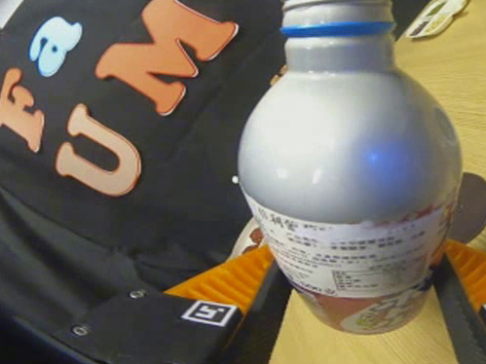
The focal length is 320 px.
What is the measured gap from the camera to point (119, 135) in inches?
30.79

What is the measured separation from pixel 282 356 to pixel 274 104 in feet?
1.114

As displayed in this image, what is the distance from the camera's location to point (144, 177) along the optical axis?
2.667 ft

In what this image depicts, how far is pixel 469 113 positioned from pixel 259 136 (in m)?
0.242

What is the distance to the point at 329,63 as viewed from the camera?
73mm

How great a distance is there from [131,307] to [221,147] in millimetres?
682

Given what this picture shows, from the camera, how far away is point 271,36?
64.9 cm

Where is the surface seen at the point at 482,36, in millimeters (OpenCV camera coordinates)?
(256, -183, 242)

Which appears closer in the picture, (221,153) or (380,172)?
(380,172)

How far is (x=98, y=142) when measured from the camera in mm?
797

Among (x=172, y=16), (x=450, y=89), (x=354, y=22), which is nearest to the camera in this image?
(x=354, y=22)

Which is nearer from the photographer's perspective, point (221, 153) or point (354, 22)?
point (354, 22)

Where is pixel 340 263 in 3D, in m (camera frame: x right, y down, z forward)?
(0.026, 0.027, 0.086)

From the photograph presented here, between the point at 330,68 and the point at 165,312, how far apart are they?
0.304 feet

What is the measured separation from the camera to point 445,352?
0.449 ft

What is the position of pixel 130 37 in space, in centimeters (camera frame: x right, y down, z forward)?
(-30.7, -37.8, 68.6)

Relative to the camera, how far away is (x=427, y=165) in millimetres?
68

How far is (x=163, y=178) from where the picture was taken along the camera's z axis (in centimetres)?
80.9

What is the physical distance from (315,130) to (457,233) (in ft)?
0.578

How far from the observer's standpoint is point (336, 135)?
0.228 ft

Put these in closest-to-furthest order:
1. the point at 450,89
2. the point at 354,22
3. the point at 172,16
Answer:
the point at 354,22 → the point at 450,89 → the point at 172,16

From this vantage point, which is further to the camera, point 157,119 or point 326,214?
point 157,119

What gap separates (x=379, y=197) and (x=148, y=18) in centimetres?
79.2
